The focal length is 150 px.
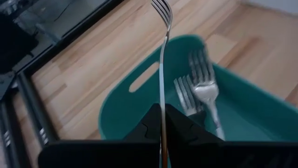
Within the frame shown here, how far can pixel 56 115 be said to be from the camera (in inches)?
10.11

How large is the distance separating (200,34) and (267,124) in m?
0.171

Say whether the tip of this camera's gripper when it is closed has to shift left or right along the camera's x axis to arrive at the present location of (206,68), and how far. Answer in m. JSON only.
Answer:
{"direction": "right", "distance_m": 0.055}

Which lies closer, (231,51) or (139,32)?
(231,51)

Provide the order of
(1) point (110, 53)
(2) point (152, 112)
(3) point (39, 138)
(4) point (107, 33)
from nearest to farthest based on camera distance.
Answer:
(2) point (152, 112) → (3) point (39, 138) → (1) point (110, 53) → (4) point (107, 33)

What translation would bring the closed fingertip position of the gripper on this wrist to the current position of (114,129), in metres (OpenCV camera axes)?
(-0.045, 0.025, 0.040)

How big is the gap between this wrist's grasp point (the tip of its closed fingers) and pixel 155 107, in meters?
0.016

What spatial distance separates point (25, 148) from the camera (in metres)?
0.235

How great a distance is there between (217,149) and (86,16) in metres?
0.408

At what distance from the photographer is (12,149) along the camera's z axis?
22.1 centimetres

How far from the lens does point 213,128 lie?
0.586ft

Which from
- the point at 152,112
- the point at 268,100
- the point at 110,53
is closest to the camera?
the point at 152,112

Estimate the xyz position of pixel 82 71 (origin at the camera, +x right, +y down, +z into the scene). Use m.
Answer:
(-0.132, -0.028, 0.293)

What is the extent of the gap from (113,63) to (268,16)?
0.906 ft

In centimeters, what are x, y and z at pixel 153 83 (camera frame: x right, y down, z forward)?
(0.4, -0.2, 19.3)

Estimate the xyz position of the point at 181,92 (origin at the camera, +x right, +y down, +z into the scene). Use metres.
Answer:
(0.043, 0.010, 0.209)

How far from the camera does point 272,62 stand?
0.209 meters

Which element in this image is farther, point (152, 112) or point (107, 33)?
point (107, 33)

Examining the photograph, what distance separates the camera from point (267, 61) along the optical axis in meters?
0.211

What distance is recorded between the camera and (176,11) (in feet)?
1.015

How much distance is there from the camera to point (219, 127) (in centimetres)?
15.7

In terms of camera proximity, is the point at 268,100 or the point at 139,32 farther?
the point at 139,32

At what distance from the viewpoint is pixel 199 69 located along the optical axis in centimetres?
17.6

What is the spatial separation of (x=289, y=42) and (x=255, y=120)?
0.447 feet

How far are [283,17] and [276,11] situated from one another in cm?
1.7

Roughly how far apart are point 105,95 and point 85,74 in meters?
0.071

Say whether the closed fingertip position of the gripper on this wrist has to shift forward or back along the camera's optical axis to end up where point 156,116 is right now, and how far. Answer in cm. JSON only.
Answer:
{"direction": "back", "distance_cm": 2.8}
